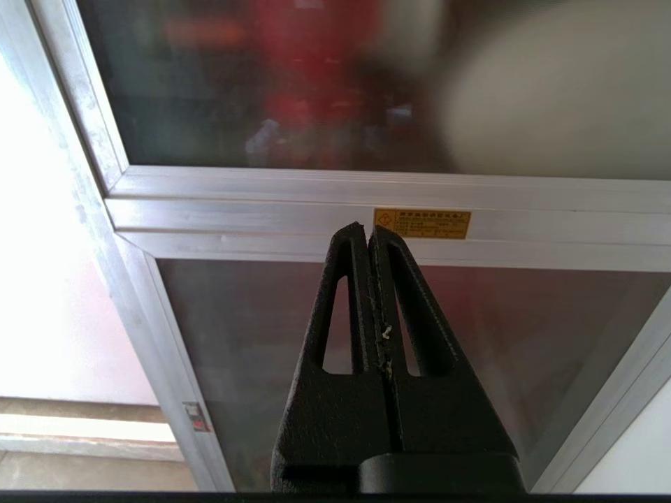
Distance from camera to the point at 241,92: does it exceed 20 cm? yes
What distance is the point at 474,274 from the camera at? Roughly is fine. 48 cm
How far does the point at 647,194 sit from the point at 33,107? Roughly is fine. 55 cm
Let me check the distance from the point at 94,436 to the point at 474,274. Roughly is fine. 112 cm
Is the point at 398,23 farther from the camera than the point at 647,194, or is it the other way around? the point at 647,194
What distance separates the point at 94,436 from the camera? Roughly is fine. 115 cm
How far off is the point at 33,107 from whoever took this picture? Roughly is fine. 38 cm
